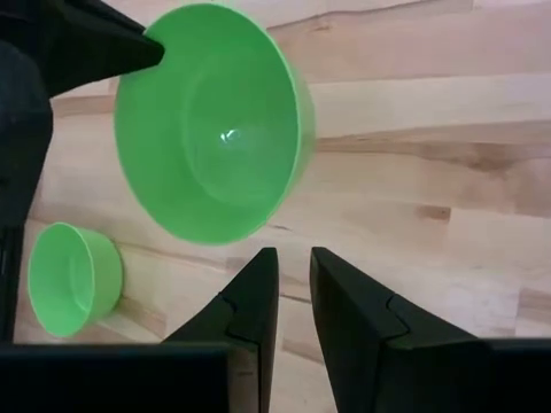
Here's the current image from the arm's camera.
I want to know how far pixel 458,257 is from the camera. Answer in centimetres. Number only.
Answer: 25.0
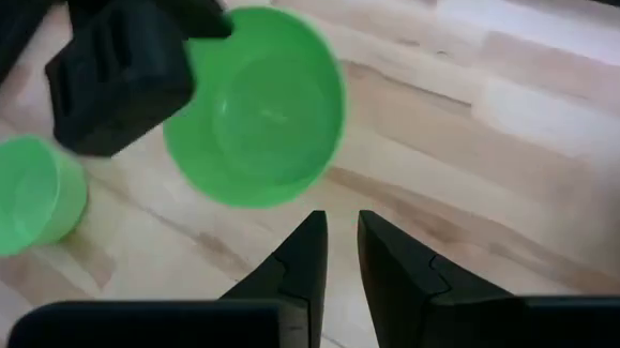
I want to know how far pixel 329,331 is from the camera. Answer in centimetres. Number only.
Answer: 29.0
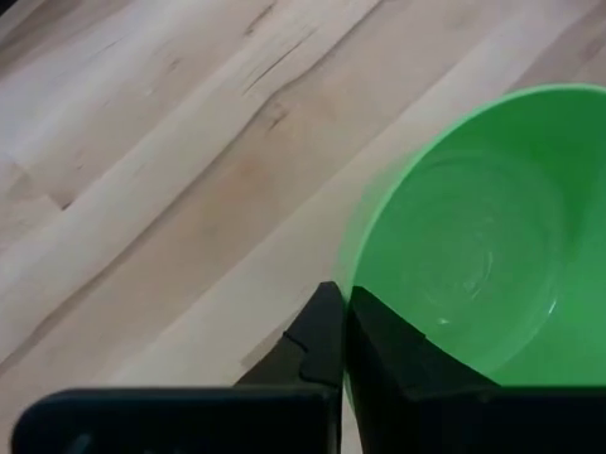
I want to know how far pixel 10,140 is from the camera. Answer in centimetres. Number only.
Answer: 22.4
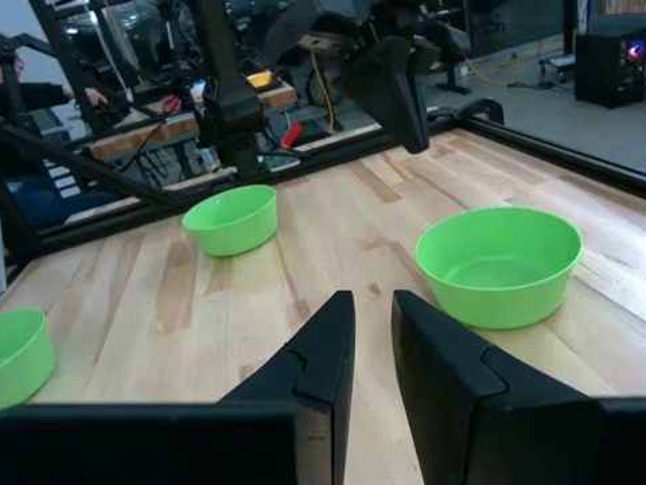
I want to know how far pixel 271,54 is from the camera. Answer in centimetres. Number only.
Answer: 27.6
